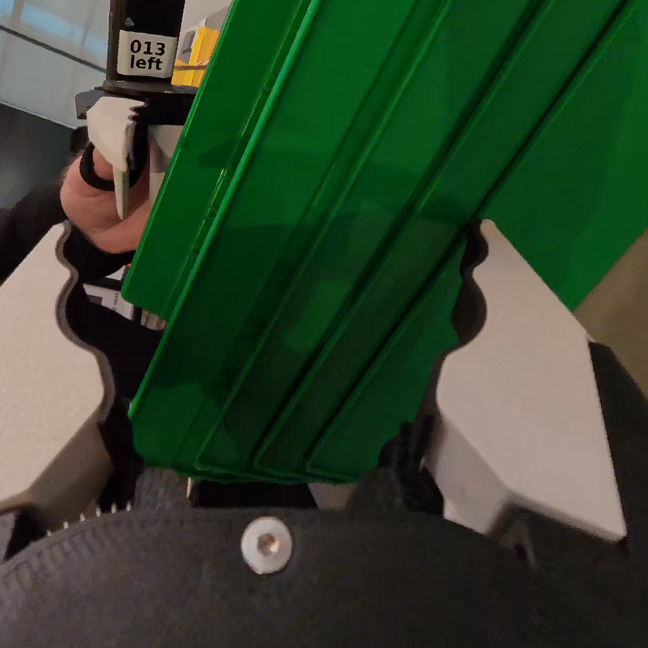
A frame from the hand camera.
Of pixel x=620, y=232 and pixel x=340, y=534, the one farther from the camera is pixel x=620, y=232.
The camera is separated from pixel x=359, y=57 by 0.098 meters.
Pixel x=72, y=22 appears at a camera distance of 3.790 meters.
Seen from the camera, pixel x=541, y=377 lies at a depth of 0.084 meters.
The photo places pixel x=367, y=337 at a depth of 0.159 meters.
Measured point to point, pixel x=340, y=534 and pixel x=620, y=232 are 0.177 meters apart.
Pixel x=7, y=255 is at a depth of 0.369 meters.
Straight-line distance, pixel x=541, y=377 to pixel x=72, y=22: 5.638 meters.
